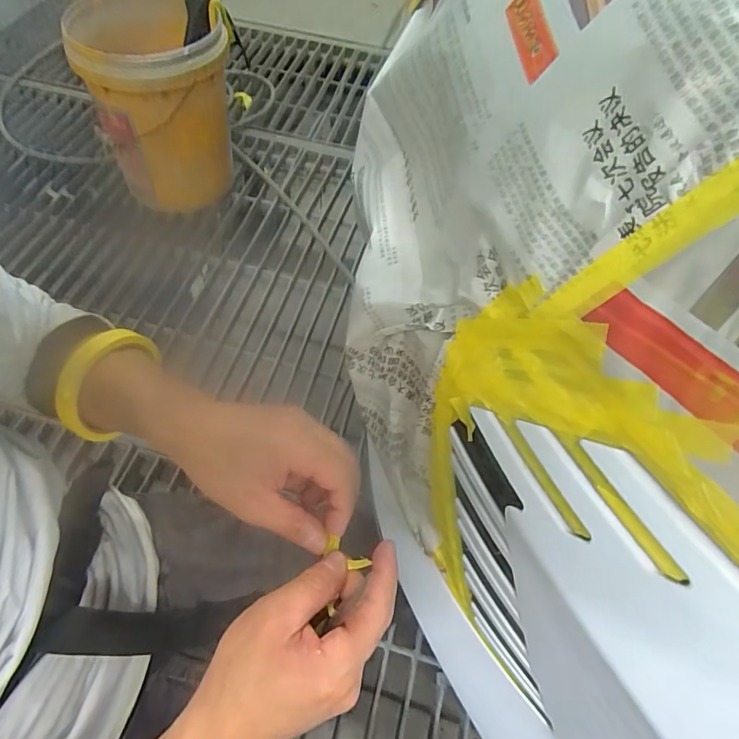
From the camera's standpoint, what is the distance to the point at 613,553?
0.646 feet

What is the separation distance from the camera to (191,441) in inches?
11.73

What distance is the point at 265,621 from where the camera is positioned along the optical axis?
25.4 cm

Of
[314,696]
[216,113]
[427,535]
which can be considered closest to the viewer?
[314,696]

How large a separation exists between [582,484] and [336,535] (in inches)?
6.15

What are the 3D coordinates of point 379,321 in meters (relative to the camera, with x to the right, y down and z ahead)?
(0.005, -0.030, 0.306)

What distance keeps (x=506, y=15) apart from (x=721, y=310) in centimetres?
16.4

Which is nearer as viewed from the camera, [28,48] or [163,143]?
[163,143]

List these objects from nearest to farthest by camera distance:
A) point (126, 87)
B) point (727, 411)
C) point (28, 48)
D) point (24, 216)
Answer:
point (727, 411)
point (126, 87)
point (24, 216)
point (28, 48)

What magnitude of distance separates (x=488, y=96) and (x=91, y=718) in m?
0.462

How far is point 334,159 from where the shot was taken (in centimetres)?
129.3

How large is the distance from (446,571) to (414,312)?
0.228m

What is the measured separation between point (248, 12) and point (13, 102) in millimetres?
916

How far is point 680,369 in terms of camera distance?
6.67 inches

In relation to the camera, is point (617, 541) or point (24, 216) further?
point (24, 216)

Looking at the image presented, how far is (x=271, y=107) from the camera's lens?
1423mm

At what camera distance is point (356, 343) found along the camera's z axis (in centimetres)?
31.8

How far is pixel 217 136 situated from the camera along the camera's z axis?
1.006m

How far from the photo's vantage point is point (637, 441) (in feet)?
0.618

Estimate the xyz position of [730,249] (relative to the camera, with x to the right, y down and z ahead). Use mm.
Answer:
(108, -36, 155)

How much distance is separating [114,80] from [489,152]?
36.18 inches

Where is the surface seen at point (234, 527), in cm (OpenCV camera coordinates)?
(-14.2, 16.6, 48.8)

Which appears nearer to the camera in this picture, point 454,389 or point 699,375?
point 699,375
